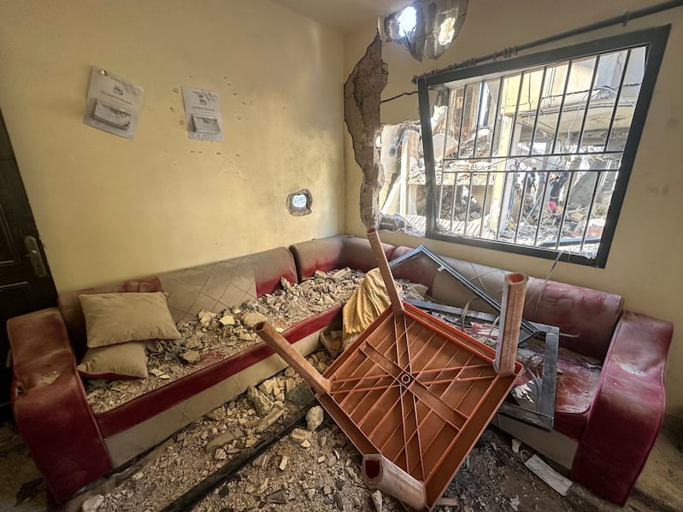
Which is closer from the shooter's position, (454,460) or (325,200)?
(454,460)

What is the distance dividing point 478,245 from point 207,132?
2.32m

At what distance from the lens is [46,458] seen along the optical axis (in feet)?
3.74

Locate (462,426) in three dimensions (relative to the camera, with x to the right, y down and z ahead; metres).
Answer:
(0.50, 0.69, 1.12)

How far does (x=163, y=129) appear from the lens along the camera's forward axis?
1.86m

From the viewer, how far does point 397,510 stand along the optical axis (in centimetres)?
119

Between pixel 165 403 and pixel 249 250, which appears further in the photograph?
pixel 249 250

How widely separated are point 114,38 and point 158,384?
6.54ft

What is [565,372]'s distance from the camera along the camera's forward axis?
4.93ft

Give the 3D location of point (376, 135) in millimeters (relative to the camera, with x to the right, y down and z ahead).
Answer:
(357, -1231, 2792)

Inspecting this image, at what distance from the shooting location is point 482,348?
1.31 meters

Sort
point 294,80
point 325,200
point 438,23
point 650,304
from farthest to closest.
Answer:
point 325,200 > point 294,80 > point 438,23 > point 650,304

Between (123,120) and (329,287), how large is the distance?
5.99 feet

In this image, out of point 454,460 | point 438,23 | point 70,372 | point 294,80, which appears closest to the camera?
point 454,460

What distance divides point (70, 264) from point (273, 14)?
93.0 inches

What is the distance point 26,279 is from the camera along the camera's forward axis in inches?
60.2

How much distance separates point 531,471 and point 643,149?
1830 mm

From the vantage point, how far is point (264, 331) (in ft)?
3.86

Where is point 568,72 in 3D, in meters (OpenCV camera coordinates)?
(1.43, -1.16, 1.72)

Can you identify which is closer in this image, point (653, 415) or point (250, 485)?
point (653, 415)

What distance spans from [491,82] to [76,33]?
2769mm

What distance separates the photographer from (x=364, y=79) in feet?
8.89

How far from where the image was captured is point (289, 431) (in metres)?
1.54
